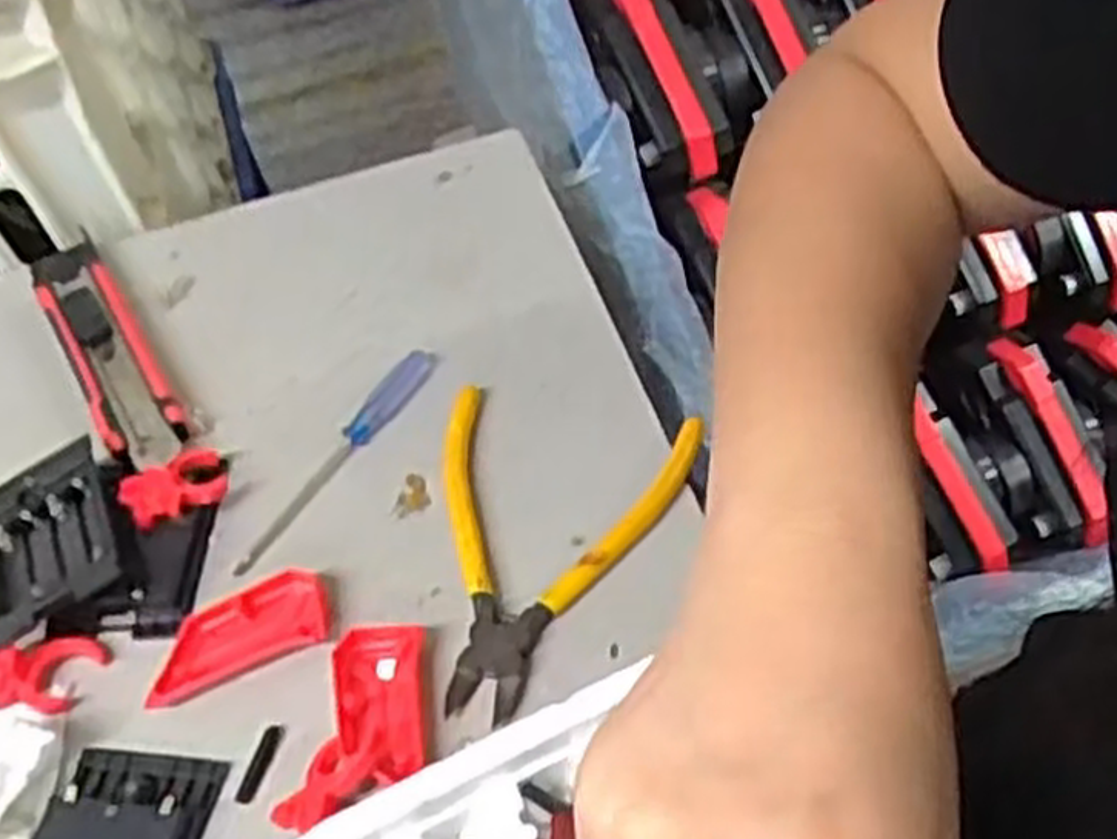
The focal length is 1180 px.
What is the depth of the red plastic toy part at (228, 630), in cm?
44.9
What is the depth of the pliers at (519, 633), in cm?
47.2
